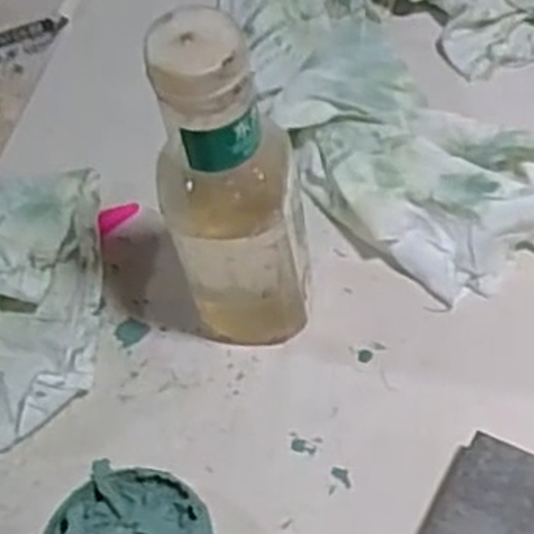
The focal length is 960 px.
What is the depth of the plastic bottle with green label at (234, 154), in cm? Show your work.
Opposite edges: (196, 6), (254, 344)
Actual span: about 16.0 cm
Span in pixels = sqrt((254 - 196)^2 + (344 - 6)^2) = 343 px
Distance = focal length * actual span / span in pixels = 960 * 16.0 / 343 = 44.8 cm
